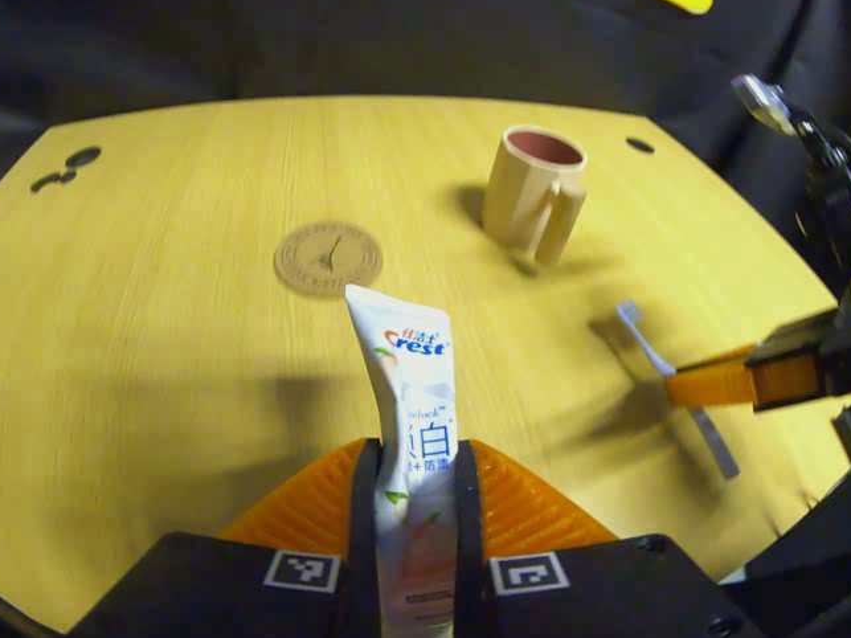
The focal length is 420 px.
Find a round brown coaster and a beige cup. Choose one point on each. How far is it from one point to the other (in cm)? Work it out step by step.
Round brown coaster: pixel (327, 257), depth ~ 34.4 cm
Beige cup: pixel (534, 189), depth ~ 34.0 cm
Gap in the image plane ~ 18.3 cm
Depth gap = 34.4 - 34.0 = 0.4 cm
Total distance = sqrt(gap in the image plane**2 + depth gap**2) = sqrt(18.3**2 + 0.4**2) = 18.3 cm
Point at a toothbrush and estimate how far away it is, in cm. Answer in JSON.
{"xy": [712, 436], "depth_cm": 24.1}
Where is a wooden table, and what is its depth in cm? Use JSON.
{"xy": [133, 360], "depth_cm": 23.8}
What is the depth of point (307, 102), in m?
0.56
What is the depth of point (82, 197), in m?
0.35
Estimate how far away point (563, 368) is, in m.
0.29
